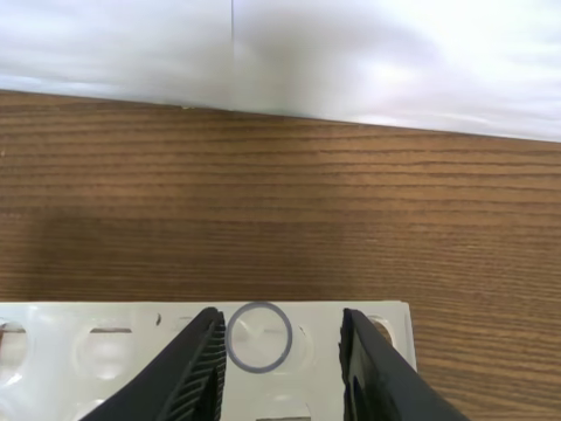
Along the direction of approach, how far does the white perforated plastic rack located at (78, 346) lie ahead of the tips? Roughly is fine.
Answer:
around 1 cm
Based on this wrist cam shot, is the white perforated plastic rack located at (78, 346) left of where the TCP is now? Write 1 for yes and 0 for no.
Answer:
1
